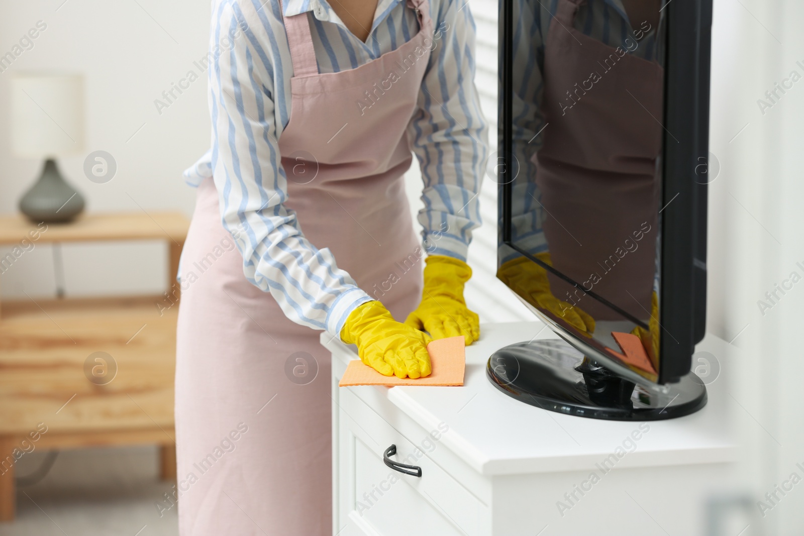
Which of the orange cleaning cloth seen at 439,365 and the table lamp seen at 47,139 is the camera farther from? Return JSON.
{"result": "table lamp"}
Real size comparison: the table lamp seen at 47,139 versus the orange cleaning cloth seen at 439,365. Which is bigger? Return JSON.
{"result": "table lamp"}
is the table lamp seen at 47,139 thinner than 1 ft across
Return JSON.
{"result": true}
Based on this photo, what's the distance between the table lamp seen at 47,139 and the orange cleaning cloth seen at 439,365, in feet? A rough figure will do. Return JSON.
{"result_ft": 7}
